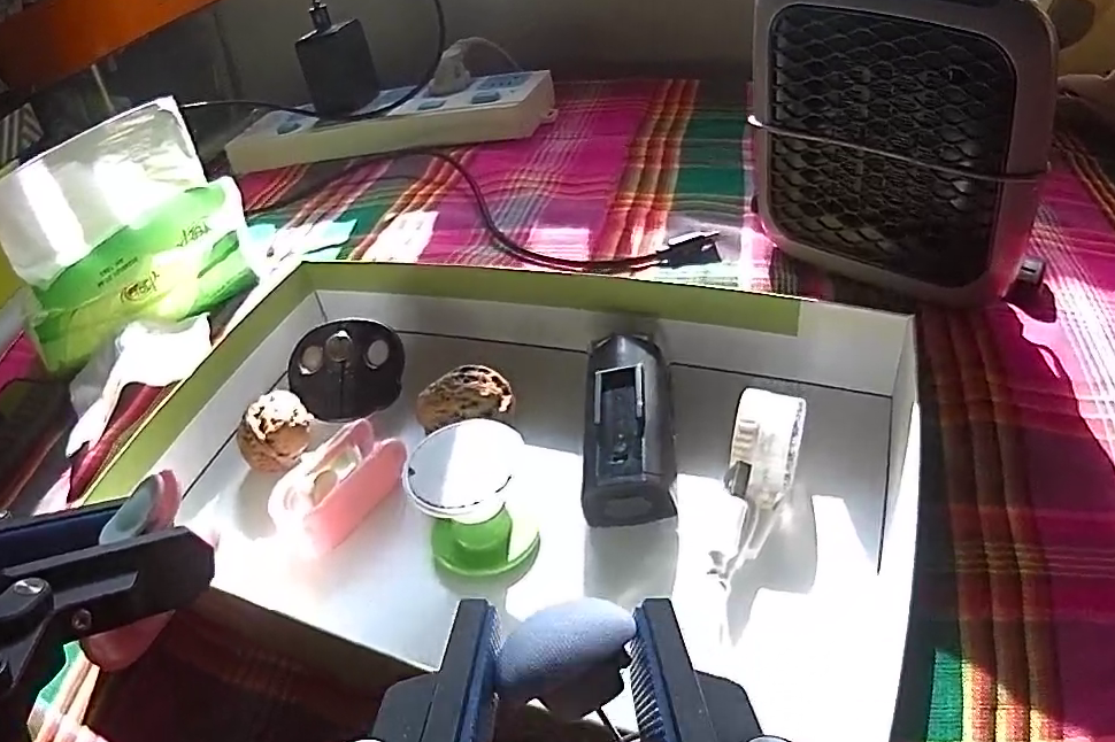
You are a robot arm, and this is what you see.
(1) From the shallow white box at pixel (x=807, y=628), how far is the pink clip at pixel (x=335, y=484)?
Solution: 15.0 centimeters
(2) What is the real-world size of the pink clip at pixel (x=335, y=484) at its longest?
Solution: 4.4 centimeters
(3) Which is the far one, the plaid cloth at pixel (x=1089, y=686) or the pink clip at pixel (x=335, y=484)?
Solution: the pink clip
